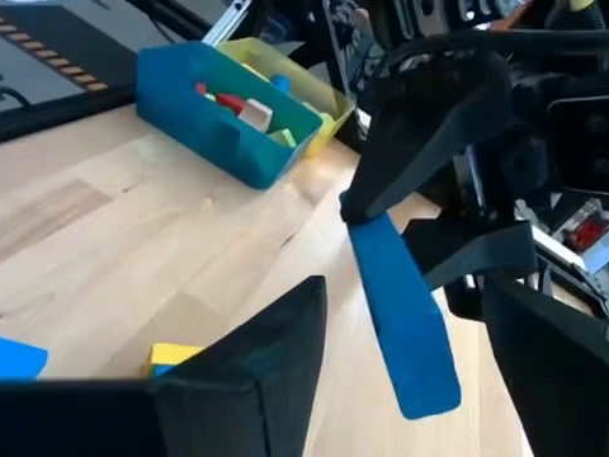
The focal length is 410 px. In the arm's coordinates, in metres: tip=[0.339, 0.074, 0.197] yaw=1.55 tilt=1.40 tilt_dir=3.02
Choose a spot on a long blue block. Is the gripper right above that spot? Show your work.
Long blue block: at (407, 317)
Where the gripper would land: (399, 297)
Gap right in the picture ≈ -0.005 m
Gap up in the picture ≈ -0.017 m
Picture right, in the arm's axes = (cos(yaw), sin(yaw)) = (cos(1.55), sin(1.55)) = (0.021, 1.000)
Picture up, in the arm's axes = (-sin(yaw), cos(yaw)) = (-1.000, 0.021)
Move = gap right × picture right + gap up × picture up = -0.005 × (0.021, 1.000) + (-0.017) × (-1.000, 0.021) = (0.017, -0.005) m
New position = tip + move = (0.339, 0.074) + (0.017, -0.005) = (0.356, 0.069) m
Length of the move = √(0.017² + (-0.005)²) = 0.018 m
Lined up (within 0.02 m)? 0.018 < 0.02, so yes
